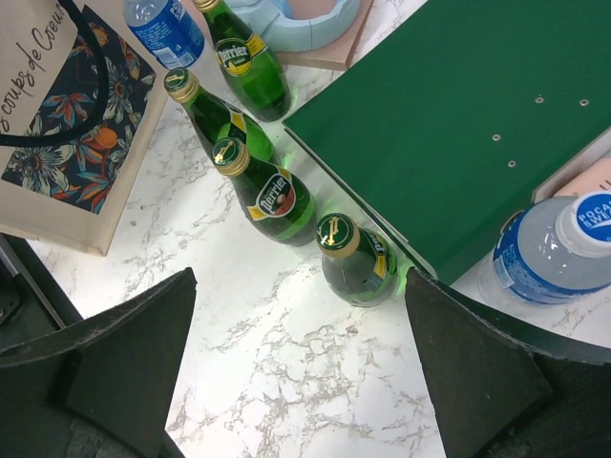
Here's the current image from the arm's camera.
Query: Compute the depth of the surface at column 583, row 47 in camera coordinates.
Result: 35.2cm
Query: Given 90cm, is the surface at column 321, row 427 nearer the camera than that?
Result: yes
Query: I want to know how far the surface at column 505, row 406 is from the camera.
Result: 7.6cm
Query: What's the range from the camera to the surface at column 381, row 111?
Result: 42.8cm
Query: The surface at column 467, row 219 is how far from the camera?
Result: 32.4cm
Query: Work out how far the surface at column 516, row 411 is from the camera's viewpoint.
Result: 7.2cm
